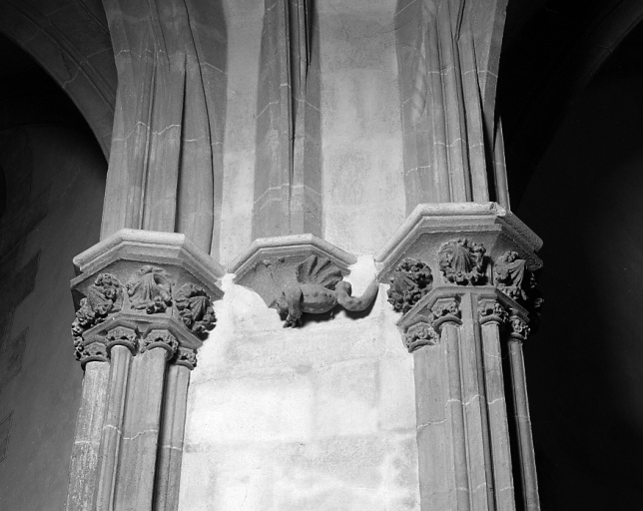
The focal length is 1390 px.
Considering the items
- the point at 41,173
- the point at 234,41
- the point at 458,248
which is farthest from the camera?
the point at 41,173

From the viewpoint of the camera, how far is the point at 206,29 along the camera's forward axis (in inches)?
289

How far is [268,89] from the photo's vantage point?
7035 millimetres

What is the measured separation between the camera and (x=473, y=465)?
556 centimetres

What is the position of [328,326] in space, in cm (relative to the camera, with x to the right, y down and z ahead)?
(3, 33, 634)

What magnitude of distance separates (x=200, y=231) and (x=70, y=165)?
3.69 meters

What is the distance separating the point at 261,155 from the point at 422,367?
1.51 m

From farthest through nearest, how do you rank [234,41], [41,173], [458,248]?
[41,173] > [234,41] > [458,248]

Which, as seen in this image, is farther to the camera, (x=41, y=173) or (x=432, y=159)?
(x=41, y=173)

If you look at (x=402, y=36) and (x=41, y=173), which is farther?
(x=41, y=173)

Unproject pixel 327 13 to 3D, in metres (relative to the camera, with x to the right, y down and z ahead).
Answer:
(0.03, -1.29, 7.40)

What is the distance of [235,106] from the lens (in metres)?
7.16

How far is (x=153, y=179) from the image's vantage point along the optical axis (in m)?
6.76

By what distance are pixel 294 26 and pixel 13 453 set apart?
3.55 m

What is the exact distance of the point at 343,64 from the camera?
23.6 feet

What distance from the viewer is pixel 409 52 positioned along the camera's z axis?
23.4ft

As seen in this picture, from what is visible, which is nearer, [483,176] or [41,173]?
[483,176]

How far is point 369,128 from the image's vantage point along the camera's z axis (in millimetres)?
6988

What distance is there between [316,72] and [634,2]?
2.48 meters

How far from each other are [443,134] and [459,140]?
0.10 m

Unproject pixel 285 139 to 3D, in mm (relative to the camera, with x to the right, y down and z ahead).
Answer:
(-179, -571, 6797)

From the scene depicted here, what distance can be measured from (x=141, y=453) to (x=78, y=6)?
328 centimetres

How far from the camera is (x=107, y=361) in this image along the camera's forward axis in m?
6.19
